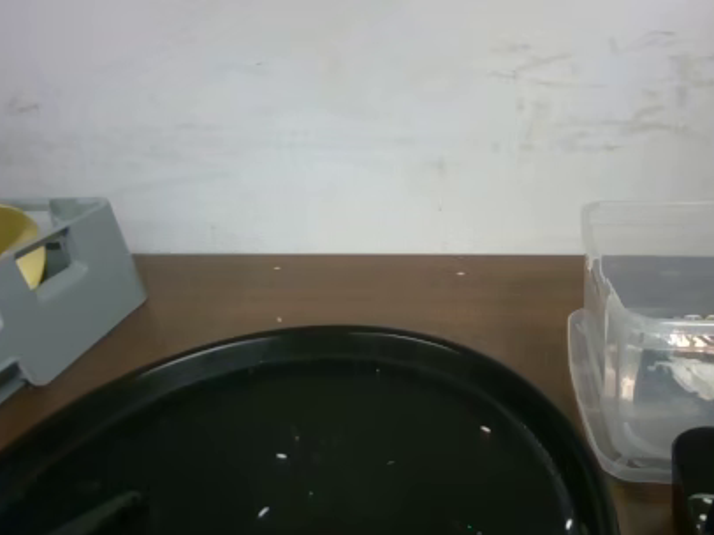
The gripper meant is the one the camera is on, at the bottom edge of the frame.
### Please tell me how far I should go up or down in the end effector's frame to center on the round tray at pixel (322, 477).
Down 15.7 centimeters.

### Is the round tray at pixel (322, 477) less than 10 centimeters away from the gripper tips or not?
No.

